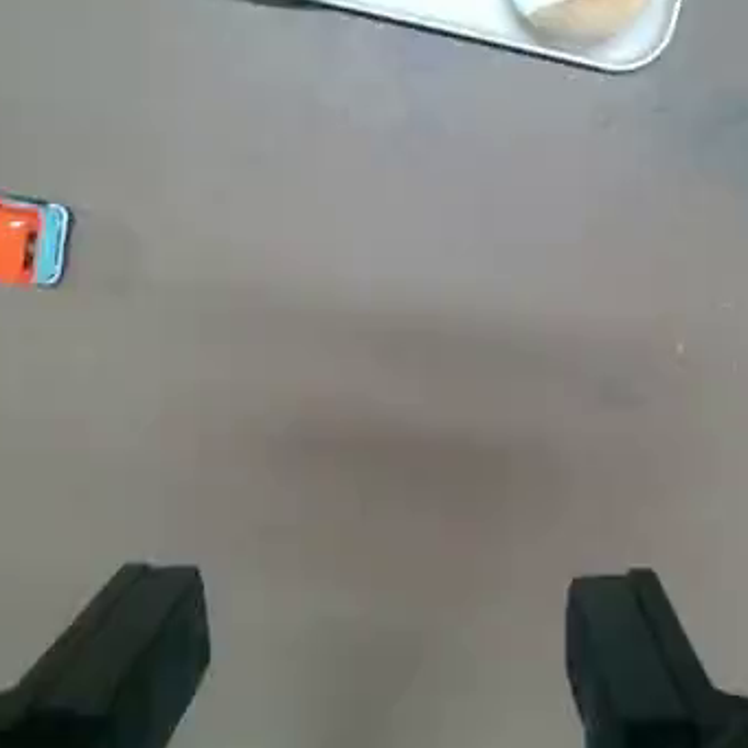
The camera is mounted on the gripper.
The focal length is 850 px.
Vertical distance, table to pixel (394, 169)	0.0 inches
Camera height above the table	21.6 inches
